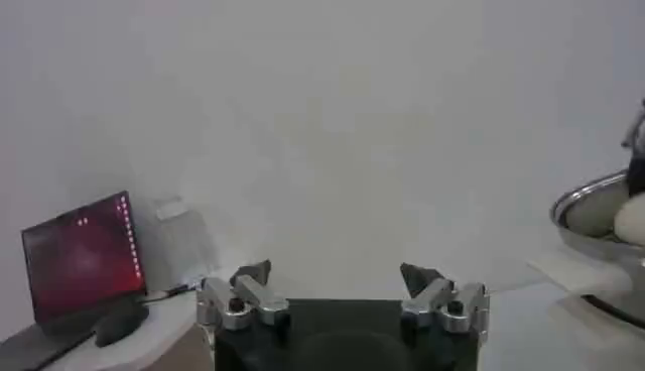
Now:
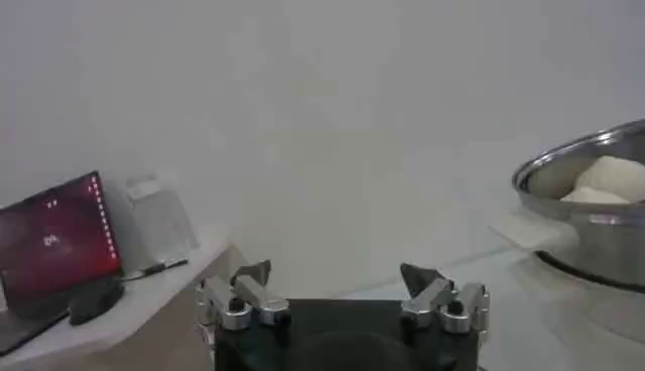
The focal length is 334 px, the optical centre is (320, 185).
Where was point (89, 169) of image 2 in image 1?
[118, 189]
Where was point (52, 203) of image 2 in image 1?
[83, 221]
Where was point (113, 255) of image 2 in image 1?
[138, 274]
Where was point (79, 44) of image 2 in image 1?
[117, 71]
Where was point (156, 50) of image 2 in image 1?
[189, 77]
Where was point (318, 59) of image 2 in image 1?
[346, 87]
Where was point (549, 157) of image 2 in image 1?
[589, 190]
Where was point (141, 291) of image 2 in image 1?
[165, 313]
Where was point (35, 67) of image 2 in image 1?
[77, 92]
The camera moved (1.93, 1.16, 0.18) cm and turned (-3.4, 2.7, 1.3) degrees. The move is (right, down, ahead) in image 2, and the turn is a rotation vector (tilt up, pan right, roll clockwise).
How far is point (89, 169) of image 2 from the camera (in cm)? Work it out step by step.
Same point in image 1: (118, 189)
Lens distortion: small
Corrected for the turn = (118, 189) rotated by (3.4, -2.7, -1.3) degrees = (96, 174)
Shift in x = 96 − 89 = 7 px, too small to triangulate
Depth by eye ≈ 80.3 cm
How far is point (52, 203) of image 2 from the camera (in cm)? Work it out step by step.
Same point in image 1: (83, 221)
Lens distortion: small
Corrected for the turn = (83, 221) rotated by (3.4, -2.7, -1.3) degrees = (61, 208)
Shift in x = 61 − 52 = 9 px, too small to triangulate
Depth by eye ≈ 80.5 cm
